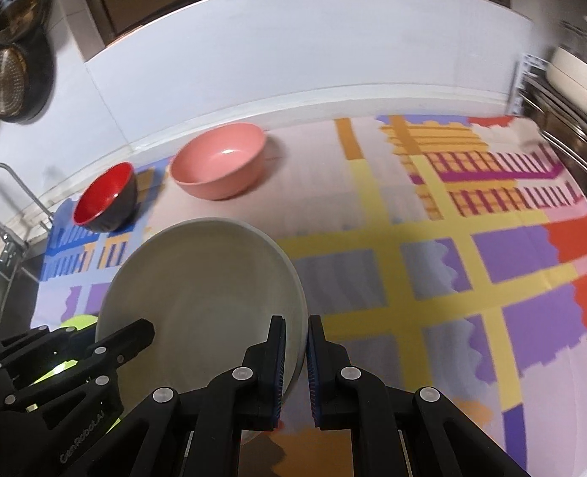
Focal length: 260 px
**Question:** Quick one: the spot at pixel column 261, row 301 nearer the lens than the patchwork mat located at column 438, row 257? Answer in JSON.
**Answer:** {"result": true}

